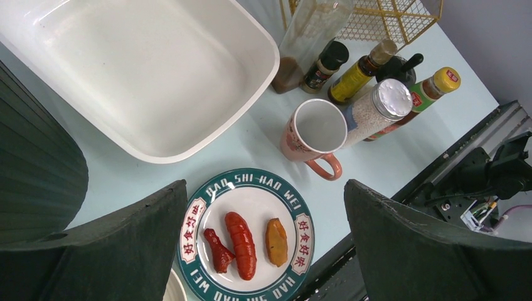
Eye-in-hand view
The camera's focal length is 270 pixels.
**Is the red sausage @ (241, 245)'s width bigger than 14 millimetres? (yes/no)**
yes

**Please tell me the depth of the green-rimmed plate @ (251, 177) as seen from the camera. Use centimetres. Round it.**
I'd estimate 42 centimetres.

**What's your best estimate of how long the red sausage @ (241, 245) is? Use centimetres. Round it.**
around 9 centimetres

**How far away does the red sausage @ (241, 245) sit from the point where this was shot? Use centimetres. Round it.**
It's about 37 centimetres away.

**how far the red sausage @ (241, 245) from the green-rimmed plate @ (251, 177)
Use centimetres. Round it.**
10 centimetres

